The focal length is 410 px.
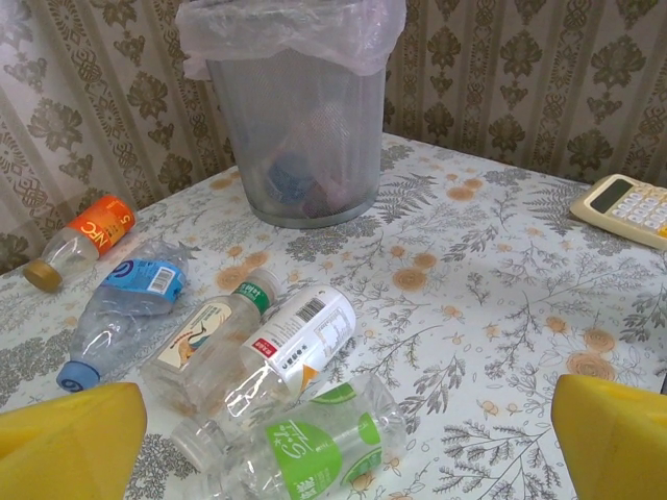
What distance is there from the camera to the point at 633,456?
0.070m

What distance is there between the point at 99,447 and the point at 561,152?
31.09 inches

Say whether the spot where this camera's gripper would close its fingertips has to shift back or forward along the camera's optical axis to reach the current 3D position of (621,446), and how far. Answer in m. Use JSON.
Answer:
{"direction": "back", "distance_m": 0.021}

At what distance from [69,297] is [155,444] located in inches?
10.54

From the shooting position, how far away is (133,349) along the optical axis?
424mm

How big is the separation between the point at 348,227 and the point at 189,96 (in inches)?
14.67

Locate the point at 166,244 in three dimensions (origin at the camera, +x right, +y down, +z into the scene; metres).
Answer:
(-0.213, -0.008, 0.505)

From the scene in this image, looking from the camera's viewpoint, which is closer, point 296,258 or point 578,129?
point 296,258

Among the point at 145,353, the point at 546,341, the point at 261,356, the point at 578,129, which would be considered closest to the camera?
the point at 261,356

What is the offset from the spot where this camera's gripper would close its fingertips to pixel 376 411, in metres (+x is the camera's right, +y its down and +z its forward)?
(0.027, 0.084, 0.203)

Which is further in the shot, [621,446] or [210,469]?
[210,469]

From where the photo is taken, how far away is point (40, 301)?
50.7 centimetres

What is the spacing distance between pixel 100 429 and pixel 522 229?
560 mm

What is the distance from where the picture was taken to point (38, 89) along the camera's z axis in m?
0.532

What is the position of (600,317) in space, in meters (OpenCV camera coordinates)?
(0.275, 0.069, 0.419)

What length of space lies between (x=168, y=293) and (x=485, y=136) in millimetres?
635

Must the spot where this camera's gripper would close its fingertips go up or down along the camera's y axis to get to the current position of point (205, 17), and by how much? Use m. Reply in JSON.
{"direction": "up", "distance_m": 0.276}

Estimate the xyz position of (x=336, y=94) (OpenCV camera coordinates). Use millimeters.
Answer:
(-1, -178, 462)

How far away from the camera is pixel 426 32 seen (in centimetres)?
74.9

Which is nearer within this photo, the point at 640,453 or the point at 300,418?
the point at 640,453

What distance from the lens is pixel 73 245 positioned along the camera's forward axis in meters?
0.527

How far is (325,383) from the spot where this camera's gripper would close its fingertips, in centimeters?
30.4

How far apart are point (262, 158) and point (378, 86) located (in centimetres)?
17.4

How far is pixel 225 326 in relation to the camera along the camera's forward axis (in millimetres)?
378

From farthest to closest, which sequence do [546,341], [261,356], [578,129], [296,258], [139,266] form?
[578,129], [296,258], [139,266], [546,341], [261,356]

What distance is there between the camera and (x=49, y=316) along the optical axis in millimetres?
485

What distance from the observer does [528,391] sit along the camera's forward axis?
36.0 centimetres
